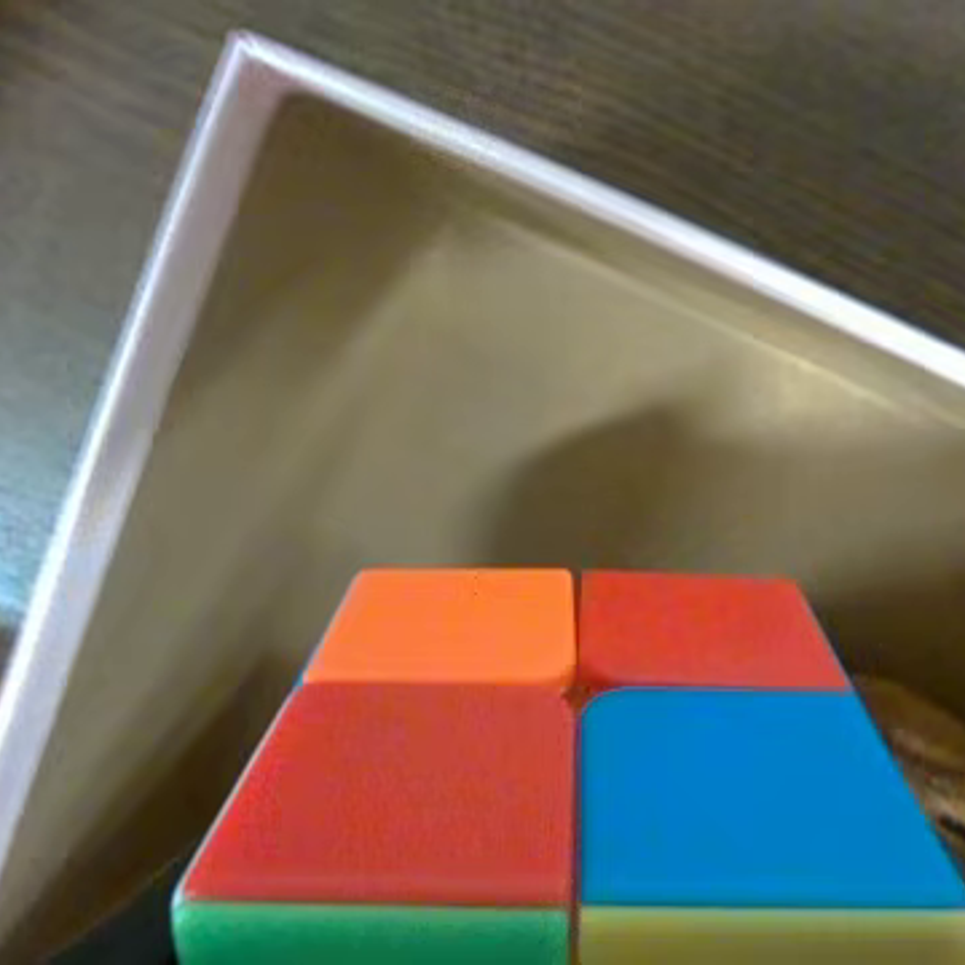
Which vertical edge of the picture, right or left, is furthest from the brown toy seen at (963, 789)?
Left

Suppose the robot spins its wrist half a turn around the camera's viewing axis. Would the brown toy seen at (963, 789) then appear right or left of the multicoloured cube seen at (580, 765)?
Left

